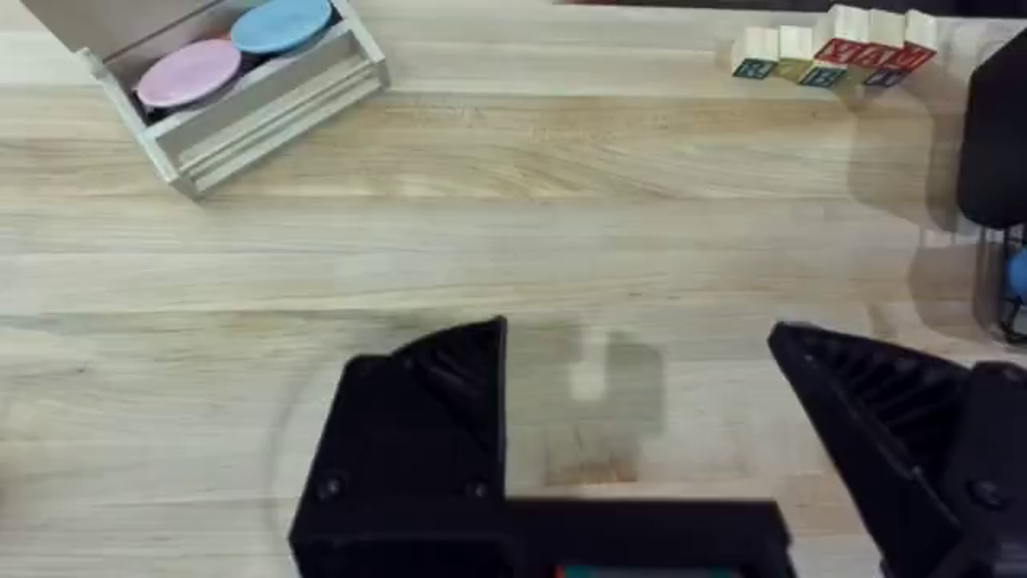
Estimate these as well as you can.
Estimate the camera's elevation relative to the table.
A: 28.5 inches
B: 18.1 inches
B
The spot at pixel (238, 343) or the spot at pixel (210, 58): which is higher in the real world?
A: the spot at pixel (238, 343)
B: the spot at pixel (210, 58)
B
